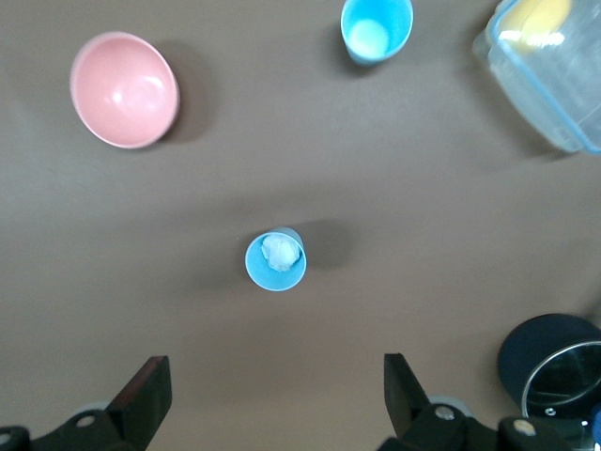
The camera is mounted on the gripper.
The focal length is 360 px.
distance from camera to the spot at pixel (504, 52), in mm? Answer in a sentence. Its depth is about 393 mm.
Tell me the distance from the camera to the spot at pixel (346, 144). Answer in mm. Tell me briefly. Maybe 495 mm.
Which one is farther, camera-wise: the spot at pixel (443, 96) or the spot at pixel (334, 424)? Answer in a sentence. I'd go with the spot at pixel (334, 424).
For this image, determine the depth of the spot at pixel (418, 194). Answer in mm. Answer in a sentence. Its depth is about 502 mm.
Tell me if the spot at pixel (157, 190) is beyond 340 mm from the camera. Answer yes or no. yes
